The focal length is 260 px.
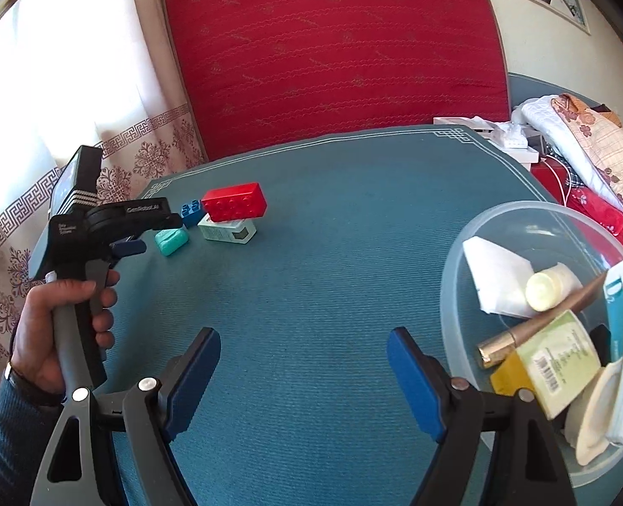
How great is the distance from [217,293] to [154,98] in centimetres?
91.6

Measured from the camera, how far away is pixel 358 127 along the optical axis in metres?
1.092

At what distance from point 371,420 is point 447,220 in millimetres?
199

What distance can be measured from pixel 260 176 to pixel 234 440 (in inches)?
14.65

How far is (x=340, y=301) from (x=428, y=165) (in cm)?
25.6

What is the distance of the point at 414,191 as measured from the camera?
0.285 meters

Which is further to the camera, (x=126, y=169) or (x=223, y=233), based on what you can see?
(x=126, y=169)

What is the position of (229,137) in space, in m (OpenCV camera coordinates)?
(-0.387, -0.556, 1.104)

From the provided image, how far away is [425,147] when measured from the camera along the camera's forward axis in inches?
14.99

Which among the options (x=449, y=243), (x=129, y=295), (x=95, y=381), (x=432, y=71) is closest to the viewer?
(x=95, y=381)

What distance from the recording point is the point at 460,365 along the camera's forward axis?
0.104 m

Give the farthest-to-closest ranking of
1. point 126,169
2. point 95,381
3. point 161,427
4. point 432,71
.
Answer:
point 432,71, point 126,169, point 95,381, point 161,427

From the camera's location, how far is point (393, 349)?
0.101 m

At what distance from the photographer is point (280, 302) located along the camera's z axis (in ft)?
0.665

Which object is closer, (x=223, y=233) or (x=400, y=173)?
(x=223, y=233)

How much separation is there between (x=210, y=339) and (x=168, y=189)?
0.501 meters

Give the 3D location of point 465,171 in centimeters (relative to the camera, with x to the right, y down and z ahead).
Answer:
(21.5, -11.5, 30.2)

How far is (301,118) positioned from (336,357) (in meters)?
1.139

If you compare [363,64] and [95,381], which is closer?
[95,381]

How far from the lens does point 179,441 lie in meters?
0.124

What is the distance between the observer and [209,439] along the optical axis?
0.125m

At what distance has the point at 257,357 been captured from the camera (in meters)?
0.169

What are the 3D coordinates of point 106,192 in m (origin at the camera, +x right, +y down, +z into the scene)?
(-0.503, -0.156, 0.478)
